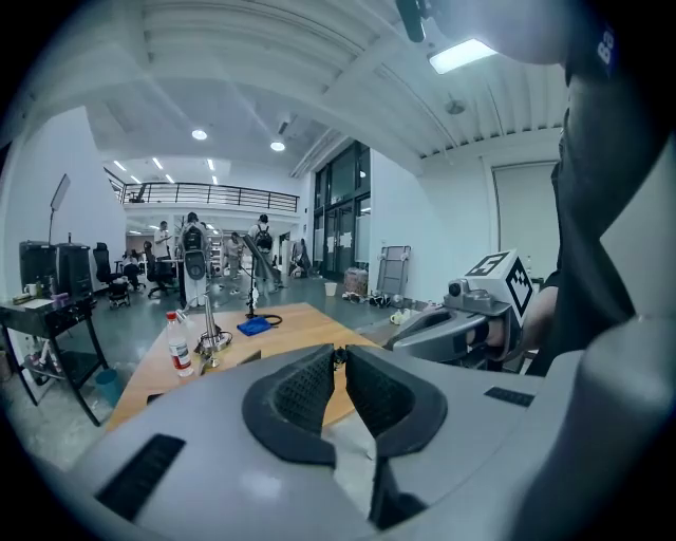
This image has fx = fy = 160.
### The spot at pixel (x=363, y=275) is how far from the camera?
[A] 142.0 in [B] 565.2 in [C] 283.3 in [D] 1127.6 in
A

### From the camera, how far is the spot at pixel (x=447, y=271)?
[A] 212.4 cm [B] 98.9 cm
A

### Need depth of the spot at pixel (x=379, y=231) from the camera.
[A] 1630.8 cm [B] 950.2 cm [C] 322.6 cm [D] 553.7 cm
C

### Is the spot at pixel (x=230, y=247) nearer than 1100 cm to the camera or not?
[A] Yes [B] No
A

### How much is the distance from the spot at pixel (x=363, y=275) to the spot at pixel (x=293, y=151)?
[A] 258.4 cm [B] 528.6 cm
B

